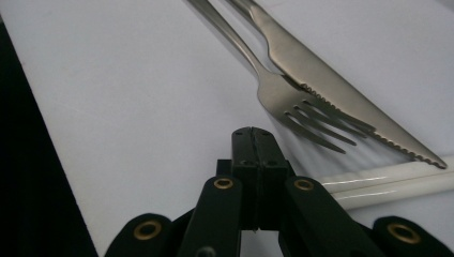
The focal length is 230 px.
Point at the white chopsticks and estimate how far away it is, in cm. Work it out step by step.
Pixel: (395, 185)
Edge pixels: (386, 167), (391, 200)
Apparent size = √((391 - 386)² + (200 - 167)²) = 33 px
Real size ≈ 1.4 cm
Distance from the camera = focal length × real size / apparent size = 230 × 1.4 / 33 = 9.8 cm
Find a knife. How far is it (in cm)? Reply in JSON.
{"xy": [343, 91], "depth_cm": 12.1}
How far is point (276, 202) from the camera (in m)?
0.07
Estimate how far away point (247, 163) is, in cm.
7.3
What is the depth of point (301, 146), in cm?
11.4
